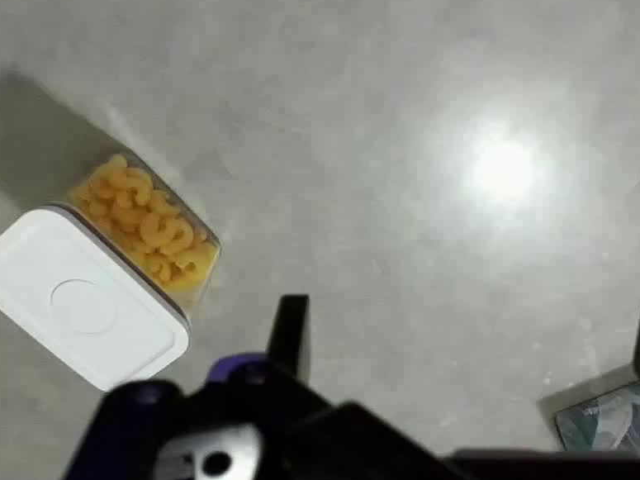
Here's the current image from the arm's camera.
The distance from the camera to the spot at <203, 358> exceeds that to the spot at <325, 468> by 634 millimetres.
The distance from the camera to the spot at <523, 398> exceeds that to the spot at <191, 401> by 595 millimetres.
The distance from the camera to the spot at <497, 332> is 671 millimetres.
